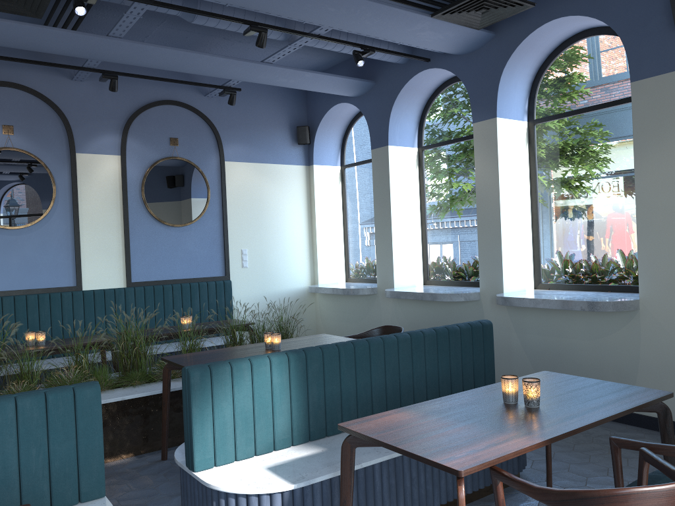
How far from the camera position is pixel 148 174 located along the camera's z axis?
6943mm

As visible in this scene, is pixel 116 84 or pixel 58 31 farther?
pixel 116 84

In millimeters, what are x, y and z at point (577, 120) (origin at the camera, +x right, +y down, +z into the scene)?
(2234, -1235, 5434)

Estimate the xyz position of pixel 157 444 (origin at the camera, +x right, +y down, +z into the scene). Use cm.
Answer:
(-139, 147, 450)

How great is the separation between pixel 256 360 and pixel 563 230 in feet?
12.3

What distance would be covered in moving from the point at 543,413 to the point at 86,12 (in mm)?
4038

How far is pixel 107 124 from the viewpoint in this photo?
22.0ft

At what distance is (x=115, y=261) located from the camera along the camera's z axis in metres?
6.71

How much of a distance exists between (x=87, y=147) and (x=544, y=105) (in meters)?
4.91

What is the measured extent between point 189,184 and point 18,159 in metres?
1.88

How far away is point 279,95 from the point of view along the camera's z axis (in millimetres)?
8019

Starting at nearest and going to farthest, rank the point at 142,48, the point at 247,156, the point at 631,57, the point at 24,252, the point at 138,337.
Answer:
the point at 631,57
the point at 138,337
the point at 142,48
the point at 24,252
the point at 247,156

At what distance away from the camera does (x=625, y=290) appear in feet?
16.8

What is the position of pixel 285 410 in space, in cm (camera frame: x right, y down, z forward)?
(-27, 83, 309)

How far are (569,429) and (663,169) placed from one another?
2891 mm

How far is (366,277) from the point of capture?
8.11 metres

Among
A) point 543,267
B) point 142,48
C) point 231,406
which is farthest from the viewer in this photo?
point 543,267

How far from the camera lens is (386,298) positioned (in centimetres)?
701

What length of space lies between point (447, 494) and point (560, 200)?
133 inches

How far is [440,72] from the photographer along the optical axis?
6453 mm

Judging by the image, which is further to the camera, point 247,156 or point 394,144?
point 247,156

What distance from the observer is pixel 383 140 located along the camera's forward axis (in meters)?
6.93

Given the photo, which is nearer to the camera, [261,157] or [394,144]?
[394,144]
